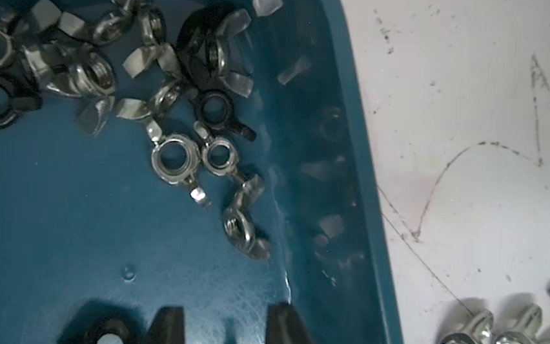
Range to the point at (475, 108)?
Roughly 0.215 m from the viewpoint.

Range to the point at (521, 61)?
Roughly 0.217 m from the viewpoint.

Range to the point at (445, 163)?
Roughly 0.216 m from the viewpoint.

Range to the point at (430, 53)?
Roughly 0.204 m from the viewpoint.

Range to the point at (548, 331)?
Roughly 0.247 m from the viewpoint.

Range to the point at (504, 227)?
Roughly 0.230 m from the viewpoint.

